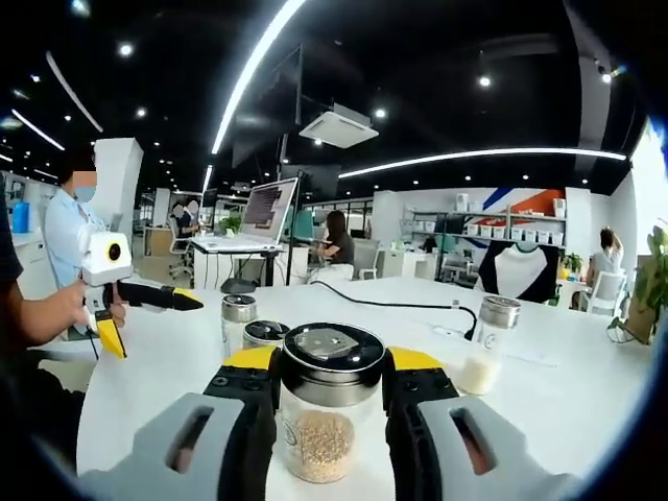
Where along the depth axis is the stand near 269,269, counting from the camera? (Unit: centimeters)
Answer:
88
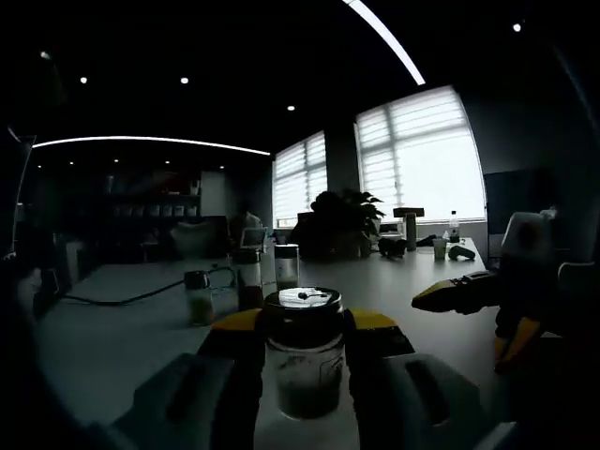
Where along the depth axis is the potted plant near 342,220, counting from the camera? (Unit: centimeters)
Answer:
102
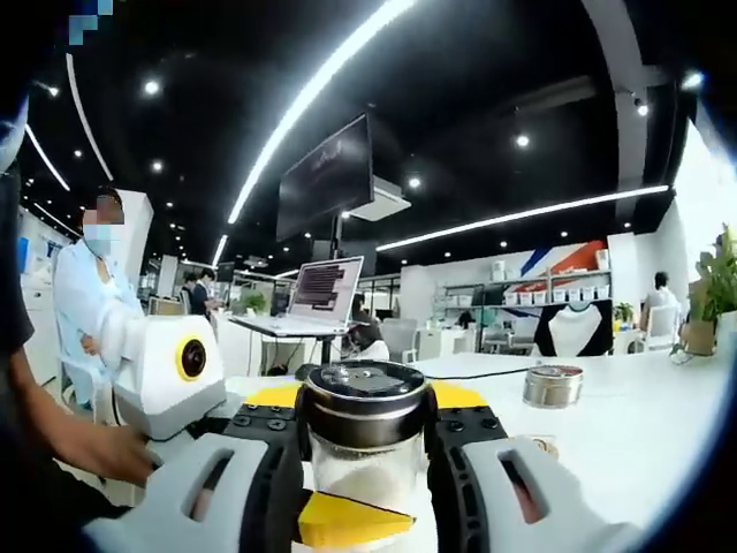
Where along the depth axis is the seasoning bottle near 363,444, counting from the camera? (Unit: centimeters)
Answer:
8
